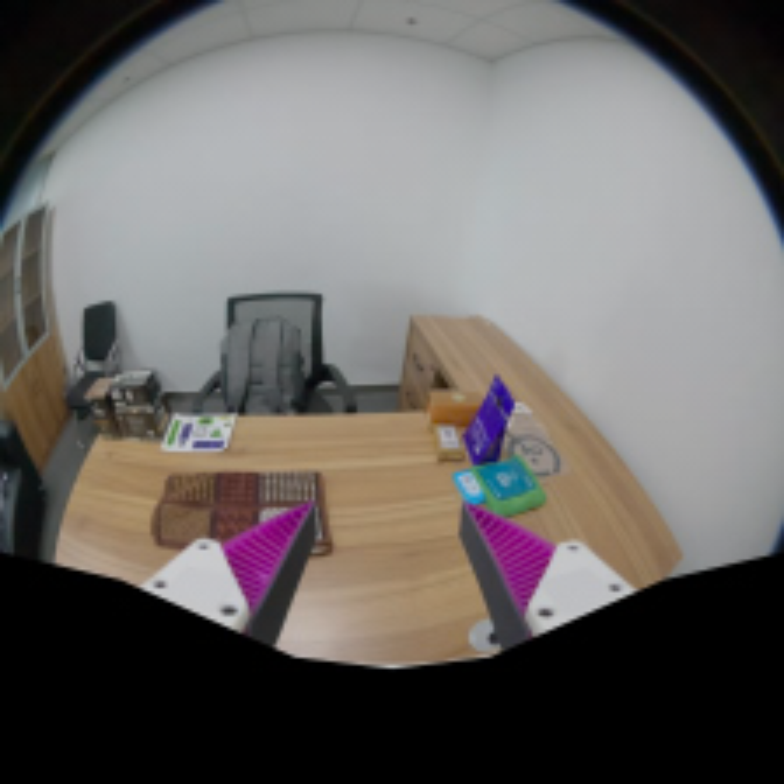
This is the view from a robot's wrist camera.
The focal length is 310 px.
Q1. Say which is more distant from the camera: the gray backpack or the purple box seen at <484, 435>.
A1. The gray backpack.

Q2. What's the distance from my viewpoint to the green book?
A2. Approx. 61.2 centimetres.

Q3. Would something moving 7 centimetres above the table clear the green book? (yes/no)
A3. Yes.

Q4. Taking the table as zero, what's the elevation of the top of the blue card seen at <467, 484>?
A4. Approx. 2.2 centimetres.

